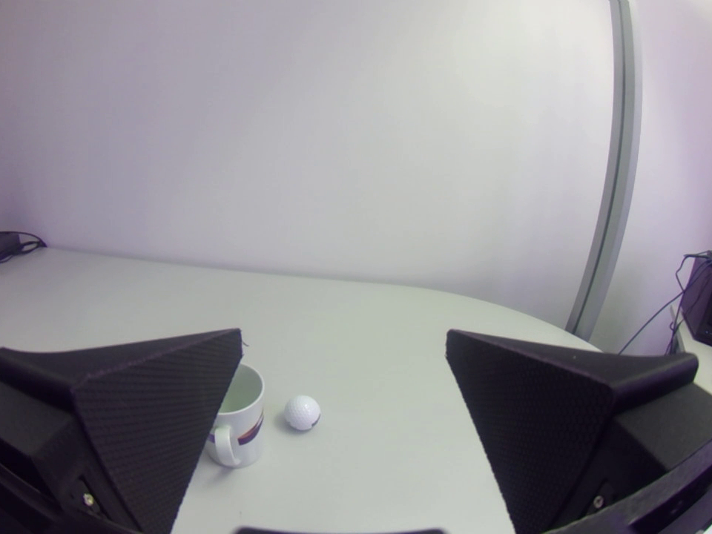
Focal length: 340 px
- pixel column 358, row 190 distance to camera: 29.2 inches
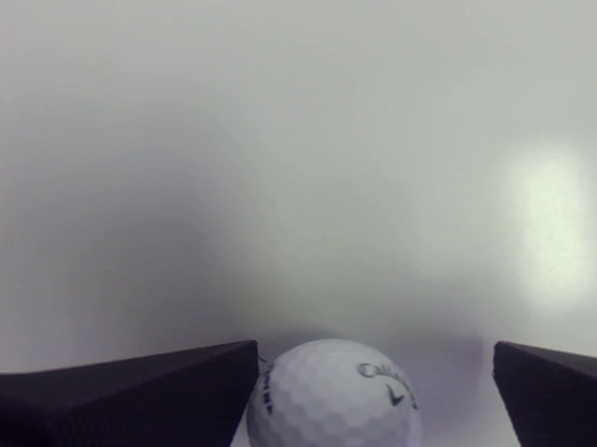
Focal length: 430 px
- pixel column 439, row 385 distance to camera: 4.5 inches
